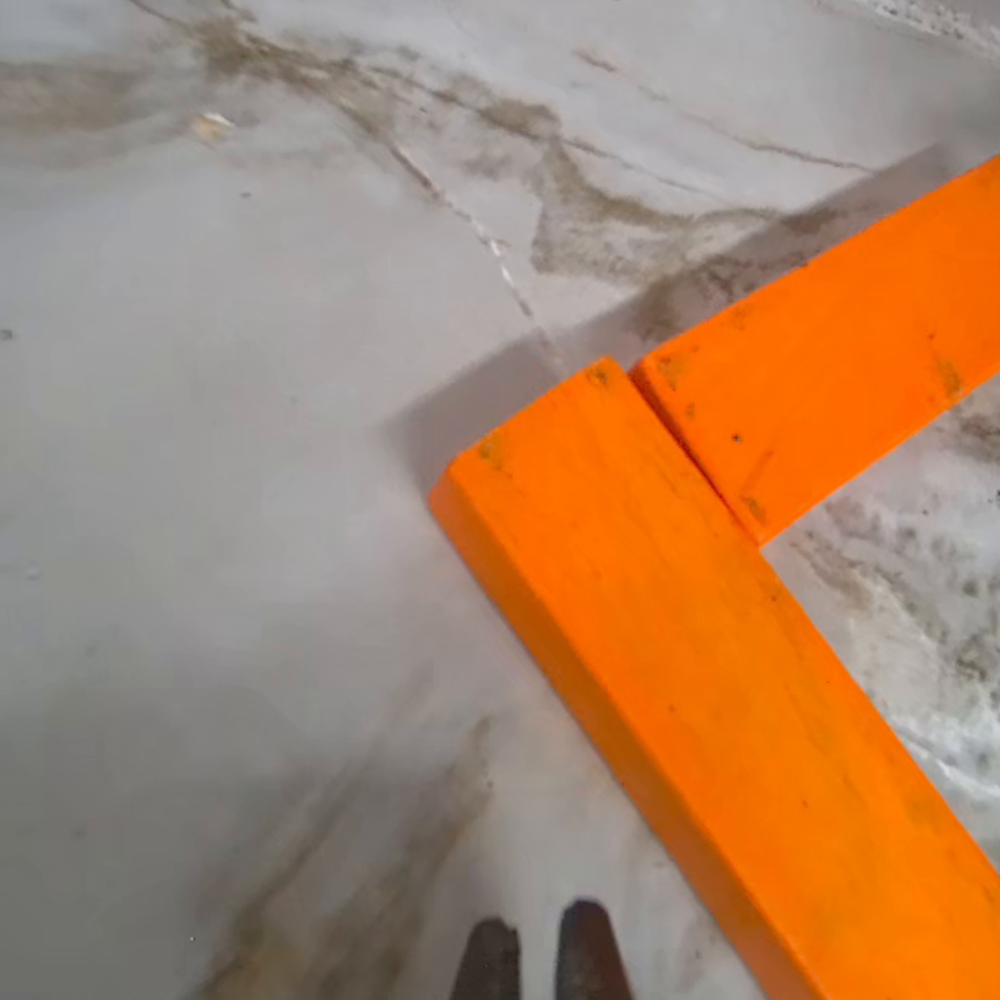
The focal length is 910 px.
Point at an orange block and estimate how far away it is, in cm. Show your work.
Location: (878, 928)
Opposite edges: (653, 826), (854, 683)
Size in the image = sqrt((854 - 653)^2 + (826 - 683)^2) = 247 px
Real size ≈ 3.1 cm
Distance = focal length * real size / size in the image = 910 * 3.1 / 247 = 11.4 cm
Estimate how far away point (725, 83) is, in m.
0.168
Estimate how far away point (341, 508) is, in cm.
12.0
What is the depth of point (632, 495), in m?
0.117
